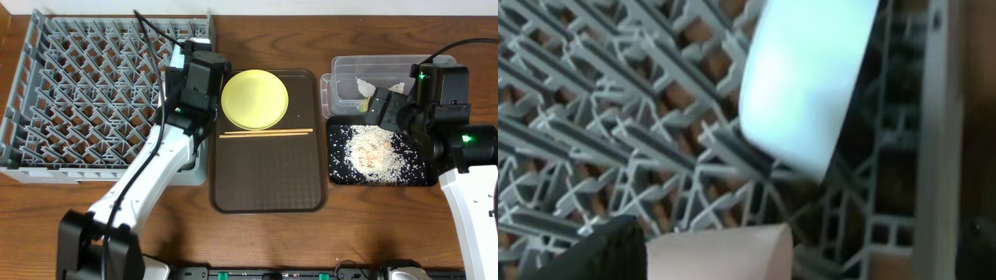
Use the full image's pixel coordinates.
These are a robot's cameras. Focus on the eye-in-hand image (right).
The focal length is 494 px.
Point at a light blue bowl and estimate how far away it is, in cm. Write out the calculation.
Location: (815, 56)
Edge pixels: (752, 37), (860, 71)
Span in pixels = √((860 - 752)² + (71 - 37)²) = 113 px
Actual span ≈ 5.0 cm
Depth = focal length × actual span / span in pixels = 494 × 5.0 / 113 = 21.9 cm
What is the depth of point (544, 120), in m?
0.370
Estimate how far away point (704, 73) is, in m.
0.359
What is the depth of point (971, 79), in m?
0.310
